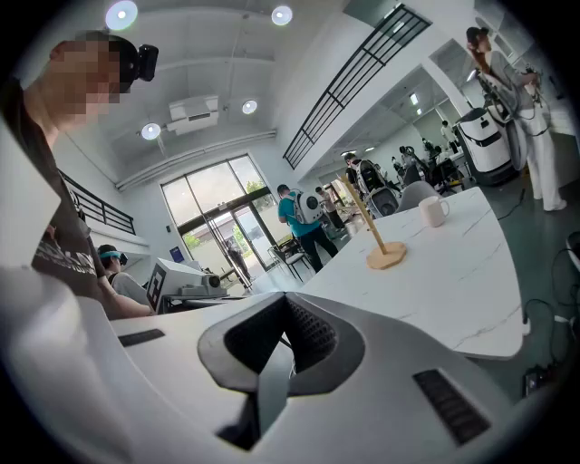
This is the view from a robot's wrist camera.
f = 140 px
What is the depth value of the spot at (183, 214), in feet? Roughly is fine. Say it as you would aloud.
Twelve feet.
What is the depth value of the spot at (170, 193), in feet? Roughly is fine. Say it as you would aloud.
Twelve feet.
What is the depth value of the spot at (287, 261), in feet? Roughly is fine. Say it as you would aloud.
Eight feet.
What is the depth value of the spot at (188, 241), in feet? Roughly is fine. Say it as you would aloud.
Twelve feet.
What is the depth value of the spot at (347, 236), in feet? Roughly is fine. Say it as you would aloud.
Eleven feet.
What is the depth value of the spot at (214, 231), in feet? Roughly is fine. Say it as you would aloud.
Thirteen feet.
